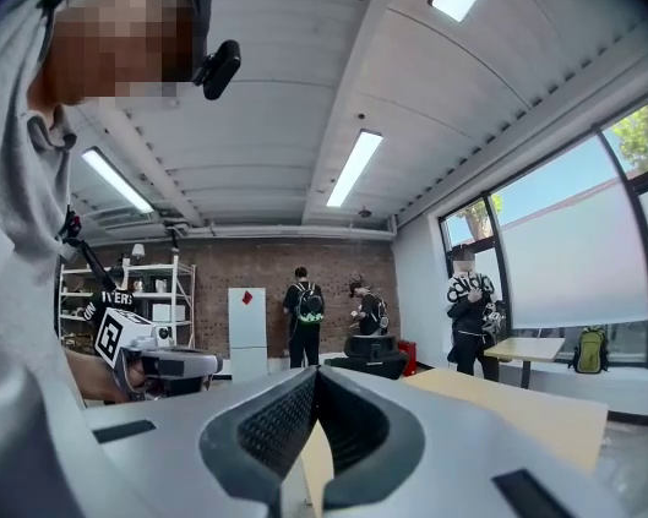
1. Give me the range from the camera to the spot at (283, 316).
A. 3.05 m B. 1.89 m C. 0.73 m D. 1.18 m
A
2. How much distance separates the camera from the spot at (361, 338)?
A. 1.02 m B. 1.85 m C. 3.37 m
A
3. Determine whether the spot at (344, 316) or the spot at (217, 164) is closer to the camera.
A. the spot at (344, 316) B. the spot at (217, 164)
B
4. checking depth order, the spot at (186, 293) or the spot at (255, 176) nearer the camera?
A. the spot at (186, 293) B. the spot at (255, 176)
B
